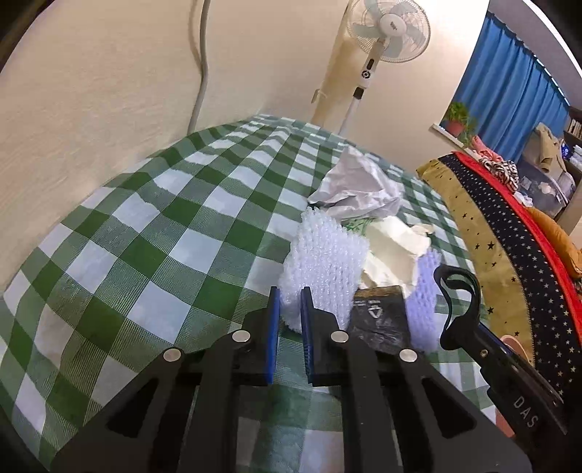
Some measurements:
point (254, 412) depth estimate (centimetres)	9.6
closer: point (311, 214) or point (283, 228)	point (311, 214)
depth offset point (445, 103) relative to point (196, 158) (centimetres)	76.0
camera range to point (264, 55) (centimetres)	32.3
point (268, 343) depth (from camera) (centimetres)	7.4
true distance point (311, 214) to point (264, 55) (centimetres)	37.3
